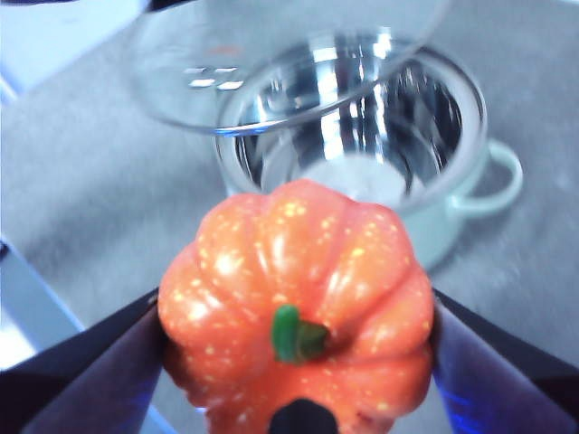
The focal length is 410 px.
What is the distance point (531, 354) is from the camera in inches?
2.98

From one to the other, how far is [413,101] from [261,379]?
15.85 inches

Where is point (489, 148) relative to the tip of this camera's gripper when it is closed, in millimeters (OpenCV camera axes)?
(162, -82, 210)

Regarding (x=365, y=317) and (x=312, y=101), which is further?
(x=312, y=101)

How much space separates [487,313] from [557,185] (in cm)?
18.1

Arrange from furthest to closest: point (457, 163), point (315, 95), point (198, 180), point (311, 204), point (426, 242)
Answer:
point (198, 180) → point (315, 95) → point (426, 242) → point (457, 163) → point (311, 204)

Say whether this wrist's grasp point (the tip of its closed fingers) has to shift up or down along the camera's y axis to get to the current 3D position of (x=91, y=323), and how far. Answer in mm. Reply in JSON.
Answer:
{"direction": "down", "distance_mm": 89}

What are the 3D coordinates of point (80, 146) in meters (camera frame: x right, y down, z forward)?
(-0.320, -0.104, 0.608)

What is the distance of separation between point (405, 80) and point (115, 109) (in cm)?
45.9

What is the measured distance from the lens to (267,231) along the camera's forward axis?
94mm

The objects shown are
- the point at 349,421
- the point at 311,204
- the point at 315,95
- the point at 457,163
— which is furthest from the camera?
the point at 315,95

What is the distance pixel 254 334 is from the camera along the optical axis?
9.1 cm

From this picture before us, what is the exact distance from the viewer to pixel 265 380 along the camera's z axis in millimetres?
94

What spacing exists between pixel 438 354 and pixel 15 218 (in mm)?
601

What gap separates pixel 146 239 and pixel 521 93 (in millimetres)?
519

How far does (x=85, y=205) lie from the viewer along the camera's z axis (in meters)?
0.538

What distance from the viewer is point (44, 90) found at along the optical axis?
0.708 m

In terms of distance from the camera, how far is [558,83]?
0.546 m

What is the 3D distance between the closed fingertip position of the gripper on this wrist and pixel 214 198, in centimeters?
39.8

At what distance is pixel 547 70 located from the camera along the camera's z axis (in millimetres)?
561

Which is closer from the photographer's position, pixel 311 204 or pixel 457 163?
pixel 311 204

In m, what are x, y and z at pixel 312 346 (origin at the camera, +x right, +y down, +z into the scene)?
(0.003, 0.028, 0.087)

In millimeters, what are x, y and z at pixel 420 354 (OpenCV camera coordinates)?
(29, 33, 96)

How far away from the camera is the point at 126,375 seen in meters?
0.079

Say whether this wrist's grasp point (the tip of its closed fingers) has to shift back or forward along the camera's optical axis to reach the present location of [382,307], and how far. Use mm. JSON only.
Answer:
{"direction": "back", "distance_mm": 40}

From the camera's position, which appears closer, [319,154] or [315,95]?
[315,95]

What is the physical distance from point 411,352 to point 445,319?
0.011m
